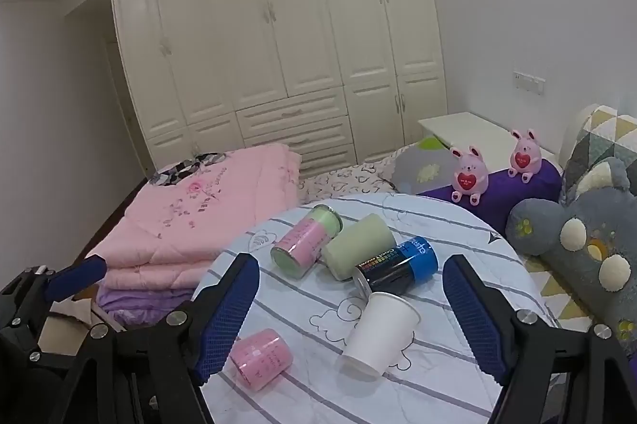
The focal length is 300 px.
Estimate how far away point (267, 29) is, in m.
1.743
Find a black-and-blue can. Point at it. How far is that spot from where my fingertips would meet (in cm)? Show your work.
Where the fingertips would meet: at (352, 264), depth ≈ 12.9 cm
Black-and-blue can: at (406, 265), depth ≈ 38.5 cm
Forward = object depth − fingertip depth = 38.5 − 12.9 = 25.6 cm
Right of the fingertips ≈ 7.6 cm
Down from the fingertips ≈ 7.6 cm
Total distance = √(forward² + right² + down²) = √(25.6² + 7.6² + 7.6²) = 27.8 cm
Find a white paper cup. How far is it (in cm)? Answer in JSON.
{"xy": [382, 332], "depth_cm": 29.5}
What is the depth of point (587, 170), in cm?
71.4
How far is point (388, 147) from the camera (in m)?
2.260
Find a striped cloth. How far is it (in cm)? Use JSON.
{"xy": [417, 420], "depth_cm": 23.1}
